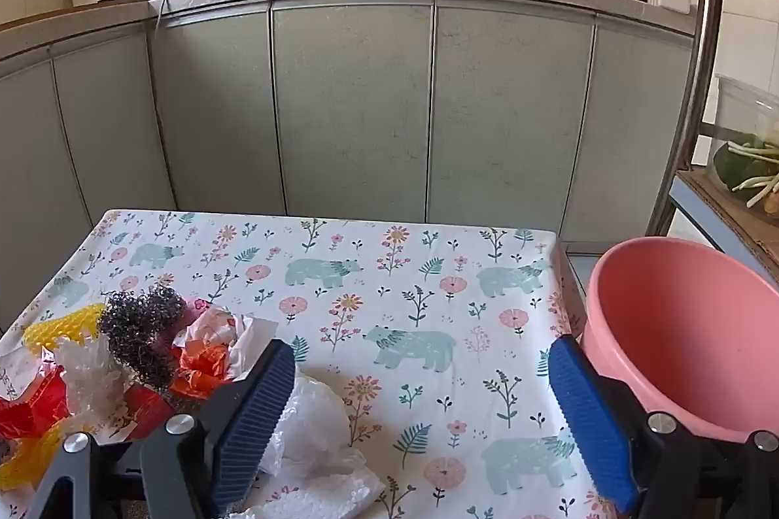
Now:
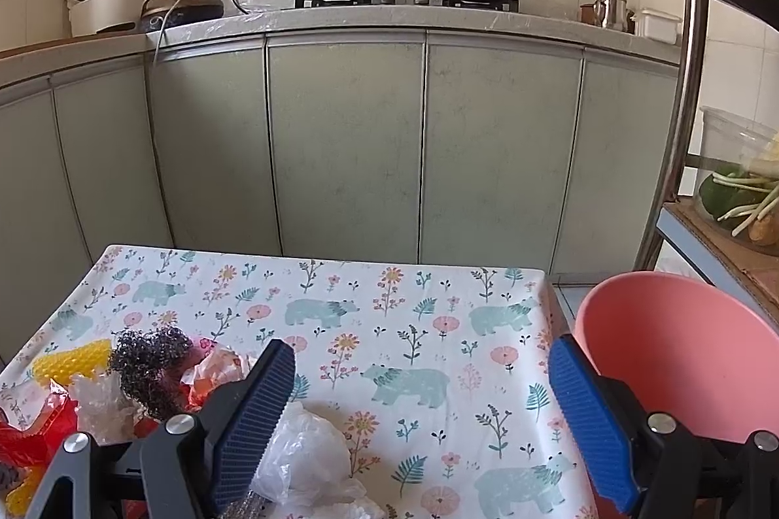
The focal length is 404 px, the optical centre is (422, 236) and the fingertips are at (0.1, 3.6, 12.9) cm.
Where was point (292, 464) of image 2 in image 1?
[286, 431]
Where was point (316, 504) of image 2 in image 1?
[312, 475]
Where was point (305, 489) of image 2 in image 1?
[300, 459]
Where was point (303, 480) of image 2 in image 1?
[298, 448]
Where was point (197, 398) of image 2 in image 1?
[188, 361]
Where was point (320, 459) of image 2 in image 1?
[316, 426]
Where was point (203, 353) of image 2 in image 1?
[196, 314]
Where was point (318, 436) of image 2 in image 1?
[314, 401]
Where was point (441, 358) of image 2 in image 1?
[448, 320]
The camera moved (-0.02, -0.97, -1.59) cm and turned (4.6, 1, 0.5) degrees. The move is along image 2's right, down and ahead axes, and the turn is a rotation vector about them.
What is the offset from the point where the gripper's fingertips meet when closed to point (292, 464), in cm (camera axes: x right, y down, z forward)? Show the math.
In image 1: (286, 431)
Lens distortion: too large to triangulate
Depth by eye ~ 17.3 cm
Right of the camera ~ -6.6 cm
Down from the camera ~ 11.6 cm
Offset = (right, down, depth) - fingertips = (-6.6, 11.6, 17.3) - (0.1, 3.6, 12.9) = (-6.7, 8.0, 4.4) cm
Between the fingers? no
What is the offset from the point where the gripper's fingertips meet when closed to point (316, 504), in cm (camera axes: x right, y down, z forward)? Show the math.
In image 1: (312, 475)
Lens distortion: too large to triangulate
Depth by eye ~ 18.0 cm
Right of the camera ~ -5.8 cm
Down from the camera ~ 14.7 cm
Offset = (right, down, depth) - fingertips = (-5.8, 14.7, 18.0) - (0.1, 3.6, 12.9) = (-5.9, 11.1, 5.1) cm
Between the fingers? no
